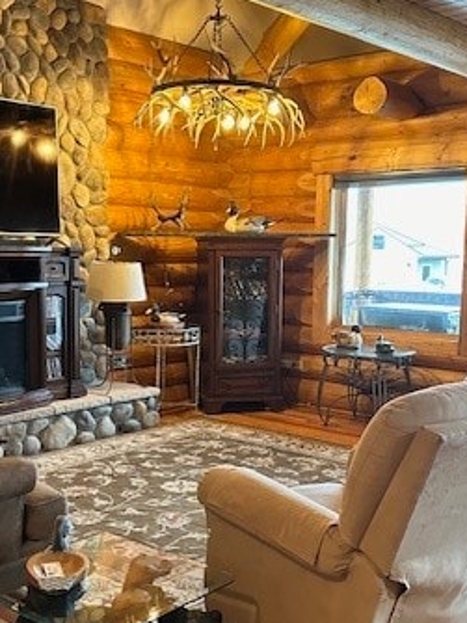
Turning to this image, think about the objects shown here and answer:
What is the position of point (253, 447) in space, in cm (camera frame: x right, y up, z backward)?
(14, -94, -553)

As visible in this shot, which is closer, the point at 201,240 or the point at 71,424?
the point at 71,424

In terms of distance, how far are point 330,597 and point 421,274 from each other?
15.3 feet

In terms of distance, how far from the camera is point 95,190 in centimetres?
616

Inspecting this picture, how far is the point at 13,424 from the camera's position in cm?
510

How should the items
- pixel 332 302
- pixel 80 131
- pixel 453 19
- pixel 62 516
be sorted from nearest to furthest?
pixel 62 516
pixel 453 19
pixel 80 131
pixel 332 302

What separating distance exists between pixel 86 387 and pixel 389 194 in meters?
2.97

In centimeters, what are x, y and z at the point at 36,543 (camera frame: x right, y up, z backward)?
(-71, -84, -284)

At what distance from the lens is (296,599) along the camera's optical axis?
240cm

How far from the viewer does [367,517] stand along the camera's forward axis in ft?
7.26

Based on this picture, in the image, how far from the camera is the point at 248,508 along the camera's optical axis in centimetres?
251

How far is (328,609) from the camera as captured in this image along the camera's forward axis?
230 centimetres

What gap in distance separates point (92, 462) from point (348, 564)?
3.01 m

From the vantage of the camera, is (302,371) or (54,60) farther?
(302,371)

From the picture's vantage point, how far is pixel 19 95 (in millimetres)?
5546

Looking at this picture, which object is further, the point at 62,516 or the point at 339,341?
the point at 339,341

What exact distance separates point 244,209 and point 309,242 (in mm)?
781

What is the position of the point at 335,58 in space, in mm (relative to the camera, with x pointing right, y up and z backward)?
(856, 2128, -6863)

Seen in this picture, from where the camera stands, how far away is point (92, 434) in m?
5.60

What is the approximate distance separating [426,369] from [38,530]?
429cm

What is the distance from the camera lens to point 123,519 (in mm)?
3946

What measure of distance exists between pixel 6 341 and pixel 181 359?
201 centimetres

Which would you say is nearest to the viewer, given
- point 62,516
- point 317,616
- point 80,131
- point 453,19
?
point 317,616
